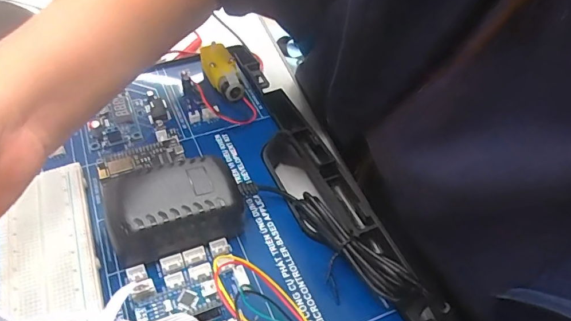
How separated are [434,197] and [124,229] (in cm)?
17.7

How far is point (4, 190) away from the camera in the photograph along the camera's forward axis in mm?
191

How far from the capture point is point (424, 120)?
0.829 feet

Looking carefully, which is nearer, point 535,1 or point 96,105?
point 535,1

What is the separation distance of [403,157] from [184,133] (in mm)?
162

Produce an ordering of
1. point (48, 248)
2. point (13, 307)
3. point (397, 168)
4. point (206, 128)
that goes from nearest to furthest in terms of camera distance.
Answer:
point (13, 307)
point (48, 248)
point (397, 168)
point (206, 128)

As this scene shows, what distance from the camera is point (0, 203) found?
0.195m

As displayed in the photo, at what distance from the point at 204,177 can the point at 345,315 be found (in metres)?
0.111

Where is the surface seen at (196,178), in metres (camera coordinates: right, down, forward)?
(-0.053, 0.011, 0.258)

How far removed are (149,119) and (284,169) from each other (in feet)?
0.383

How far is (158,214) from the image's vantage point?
0.777 feet

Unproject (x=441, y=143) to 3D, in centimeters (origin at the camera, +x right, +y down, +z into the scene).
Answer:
(8.5, -0.9, 25.0)

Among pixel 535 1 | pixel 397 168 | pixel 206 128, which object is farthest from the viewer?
pixel 206 128

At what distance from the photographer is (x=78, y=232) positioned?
0.837ft

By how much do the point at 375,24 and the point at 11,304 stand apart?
0.240 meters

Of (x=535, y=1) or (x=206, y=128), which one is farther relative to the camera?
(x=206, y=128)

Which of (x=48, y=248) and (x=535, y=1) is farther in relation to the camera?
(x=48, y=248)

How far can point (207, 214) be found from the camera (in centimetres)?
24.7

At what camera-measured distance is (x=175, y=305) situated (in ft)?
0.739

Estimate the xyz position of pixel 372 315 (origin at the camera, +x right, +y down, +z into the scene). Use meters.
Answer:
(0.047, 0.084, 0.243)

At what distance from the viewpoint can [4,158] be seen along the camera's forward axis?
0.605ft

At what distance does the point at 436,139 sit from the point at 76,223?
0.219 meters

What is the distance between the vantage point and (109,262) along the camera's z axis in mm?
255
